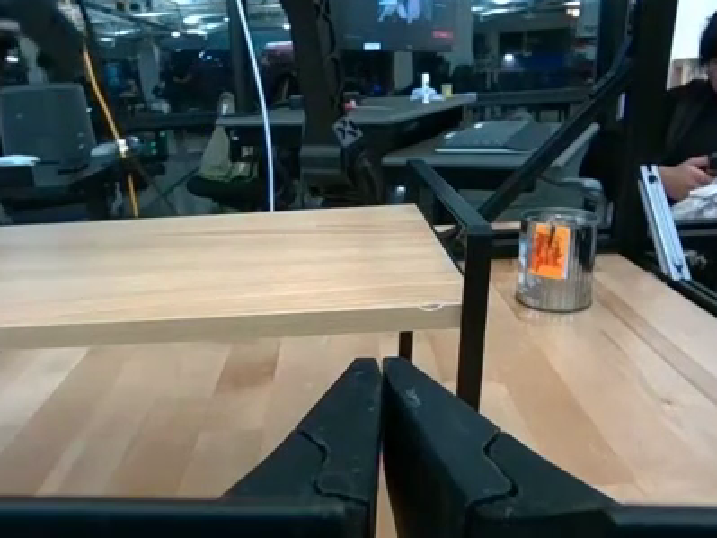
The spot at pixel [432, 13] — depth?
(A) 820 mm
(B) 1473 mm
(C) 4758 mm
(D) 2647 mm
B
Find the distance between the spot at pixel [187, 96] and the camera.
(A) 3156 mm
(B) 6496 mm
A
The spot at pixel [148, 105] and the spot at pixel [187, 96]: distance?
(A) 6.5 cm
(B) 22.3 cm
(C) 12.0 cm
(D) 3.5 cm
B
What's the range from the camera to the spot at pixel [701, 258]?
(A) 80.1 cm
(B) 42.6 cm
A
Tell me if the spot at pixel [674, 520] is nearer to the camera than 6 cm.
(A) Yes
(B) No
A
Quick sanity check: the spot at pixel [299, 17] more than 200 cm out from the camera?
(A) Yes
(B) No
B
